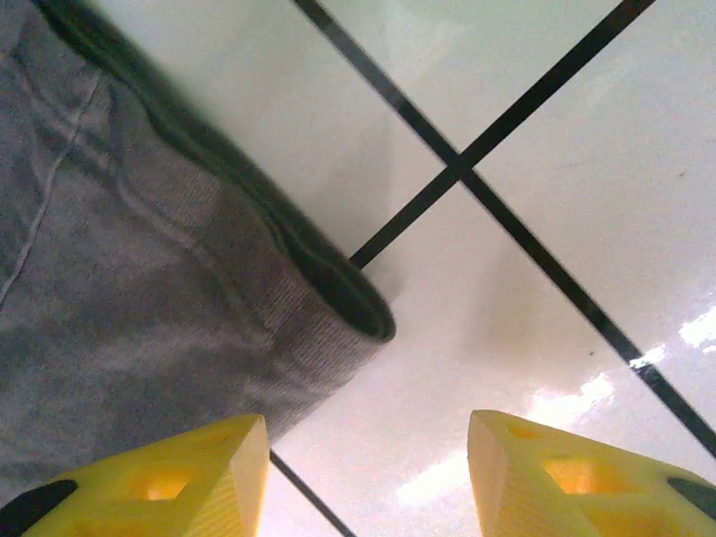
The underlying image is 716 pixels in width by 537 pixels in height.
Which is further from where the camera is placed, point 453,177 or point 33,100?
point 33,100

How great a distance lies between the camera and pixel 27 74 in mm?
117

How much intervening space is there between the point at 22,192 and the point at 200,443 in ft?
0.344

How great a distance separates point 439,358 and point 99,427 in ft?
0.398

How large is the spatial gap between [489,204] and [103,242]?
0.107 meters

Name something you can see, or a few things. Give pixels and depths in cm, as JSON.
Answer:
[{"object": "hem", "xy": [300, 321], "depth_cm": 11.3}]

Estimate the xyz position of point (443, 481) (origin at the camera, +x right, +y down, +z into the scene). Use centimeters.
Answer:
(2.4, 5.8, 12.2)

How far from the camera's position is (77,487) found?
6.3cm

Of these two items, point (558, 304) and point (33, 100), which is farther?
point (33, 100)

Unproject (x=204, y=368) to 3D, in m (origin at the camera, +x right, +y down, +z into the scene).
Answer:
(-0.046, 0.028, 0.131)

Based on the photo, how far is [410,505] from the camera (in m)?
0.128

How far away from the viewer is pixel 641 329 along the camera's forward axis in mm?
95

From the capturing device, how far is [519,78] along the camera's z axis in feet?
0.287

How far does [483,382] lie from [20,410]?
0.160m

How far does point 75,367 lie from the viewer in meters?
0.145

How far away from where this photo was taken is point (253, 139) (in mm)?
108

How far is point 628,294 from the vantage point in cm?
9.4
